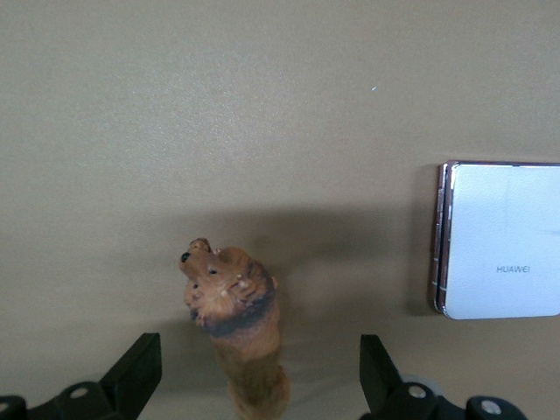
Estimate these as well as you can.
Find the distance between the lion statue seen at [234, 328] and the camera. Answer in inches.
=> Somewhere near 4.9 in.
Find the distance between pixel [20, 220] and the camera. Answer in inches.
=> Somewhere near 7.0 in.
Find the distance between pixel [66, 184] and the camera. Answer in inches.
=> Somewhere near 6.9 in.
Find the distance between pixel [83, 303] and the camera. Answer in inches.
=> Somewhere near 7.3 in.
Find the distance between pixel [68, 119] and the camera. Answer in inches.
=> Somewhere near 6.8 in.
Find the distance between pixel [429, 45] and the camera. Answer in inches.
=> Somewhere near 7.0 in.
